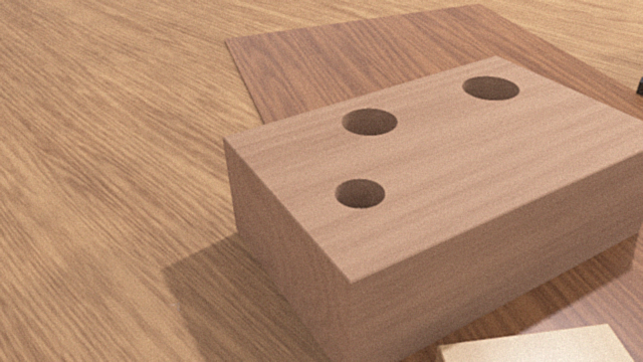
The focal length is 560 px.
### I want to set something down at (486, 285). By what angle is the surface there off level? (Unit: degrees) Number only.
90

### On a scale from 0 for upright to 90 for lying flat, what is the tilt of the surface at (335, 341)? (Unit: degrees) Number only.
0

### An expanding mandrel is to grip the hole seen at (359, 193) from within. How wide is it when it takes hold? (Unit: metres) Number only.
0.02

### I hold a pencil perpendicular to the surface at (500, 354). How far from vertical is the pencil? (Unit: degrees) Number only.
0

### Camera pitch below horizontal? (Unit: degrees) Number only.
35

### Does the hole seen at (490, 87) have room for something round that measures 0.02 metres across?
Yep

